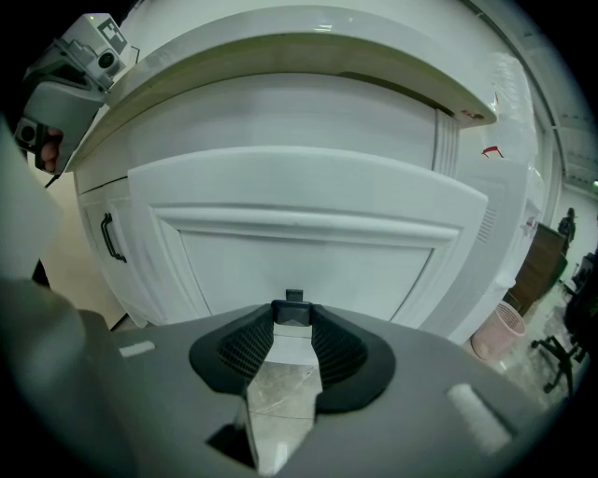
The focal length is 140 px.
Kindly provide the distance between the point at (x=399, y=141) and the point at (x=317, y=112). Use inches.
3.7 inches.

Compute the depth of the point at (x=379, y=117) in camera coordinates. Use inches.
4.3 inches.

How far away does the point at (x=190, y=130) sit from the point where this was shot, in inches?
4.7 inches.

